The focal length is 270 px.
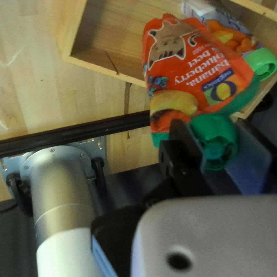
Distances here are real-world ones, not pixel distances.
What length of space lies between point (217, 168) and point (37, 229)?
1.067ft

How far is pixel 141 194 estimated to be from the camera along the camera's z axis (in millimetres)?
809

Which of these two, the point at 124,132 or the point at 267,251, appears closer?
the point at 267,251

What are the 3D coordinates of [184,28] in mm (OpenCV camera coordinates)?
(37, -90, 226)

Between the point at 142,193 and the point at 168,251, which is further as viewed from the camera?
the point at 142,193

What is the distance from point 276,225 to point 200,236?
2.3 centimetres

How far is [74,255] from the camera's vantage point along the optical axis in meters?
0.34

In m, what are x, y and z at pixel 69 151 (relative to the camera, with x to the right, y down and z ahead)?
(-0.117, 0.022, 0.449)

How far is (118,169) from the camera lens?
0.56 metres

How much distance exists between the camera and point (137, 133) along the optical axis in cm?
50.6

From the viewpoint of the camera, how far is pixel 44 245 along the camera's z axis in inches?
14.34

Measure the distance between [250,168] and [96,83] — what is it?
297 millimetres

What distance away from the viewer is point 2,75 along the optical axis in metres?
0.33

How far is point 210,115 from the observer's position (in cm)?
16.1

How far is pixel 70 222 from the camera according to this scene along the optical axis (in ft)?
1.25

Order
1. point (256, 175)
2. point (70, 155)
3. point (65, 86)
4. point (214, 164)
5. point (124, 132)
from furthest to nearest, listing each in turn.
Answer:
point (124, 132)
point (70, 155)
point (65, 86)
point (214, 164)
point (256, 175)
